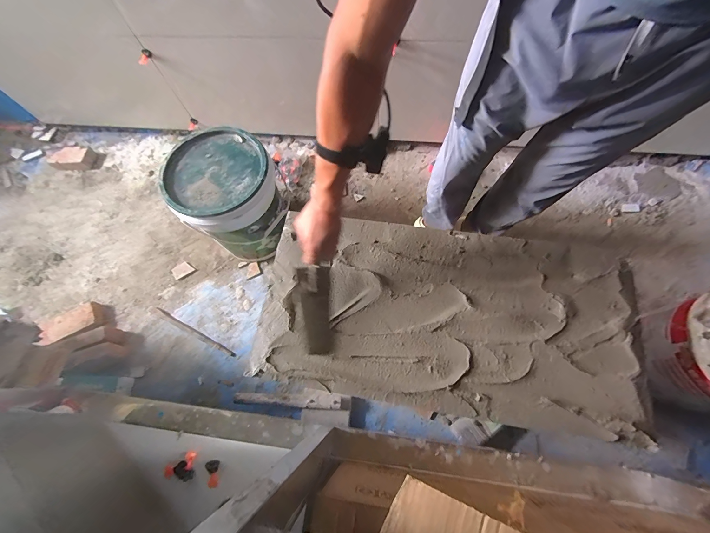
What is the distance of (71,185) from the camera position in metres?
1.226

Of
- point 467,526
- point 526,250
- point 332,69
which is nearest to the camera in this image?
point 467,526

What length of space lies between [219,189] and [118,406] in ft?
2.149

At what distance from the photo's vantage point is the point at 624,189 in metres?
1.214

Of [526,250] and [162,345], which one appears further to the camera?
[162,345]

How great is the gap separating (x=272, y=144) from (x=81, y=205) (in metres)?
0.794

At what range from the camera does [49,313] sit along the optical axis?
1077 millimetres

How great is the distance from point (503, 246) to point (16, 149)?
183.2 cm

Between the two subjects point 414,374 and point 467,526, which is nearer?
point 467,526

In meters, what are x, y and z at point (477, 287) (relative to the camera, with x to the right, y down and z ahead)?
(0.271, 0.046, 0.672)

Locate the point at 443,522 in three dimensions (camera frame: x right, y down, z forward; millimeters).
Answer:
(79, 227, 271)

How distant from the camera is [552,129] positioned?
0.566 metres

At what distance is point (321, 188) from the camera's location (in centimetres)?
51.4

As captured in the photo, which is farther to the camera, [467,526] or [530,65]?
[530,65]

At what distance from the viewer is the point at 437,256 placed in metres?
0.709

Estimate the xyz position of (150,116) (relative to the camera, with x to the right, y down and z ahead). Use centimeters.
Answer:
(-95.1, -69.9, 141.7)

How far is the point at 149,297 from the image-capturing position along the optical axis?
111.5 centimetres

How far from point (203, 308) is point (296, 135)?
830mm

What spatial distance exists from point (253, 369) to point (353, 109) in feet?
1.755

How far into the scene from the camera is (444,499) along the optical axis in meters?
0.277

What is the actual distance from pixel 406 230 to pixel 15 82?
58.92 inches

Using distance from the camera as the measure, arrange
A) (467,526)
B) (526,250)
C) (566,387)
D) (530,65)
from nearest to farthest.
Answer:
(467,526), (530,65), (566,387), (526,250)

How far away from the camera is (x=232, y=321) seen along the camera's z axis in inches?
42.50
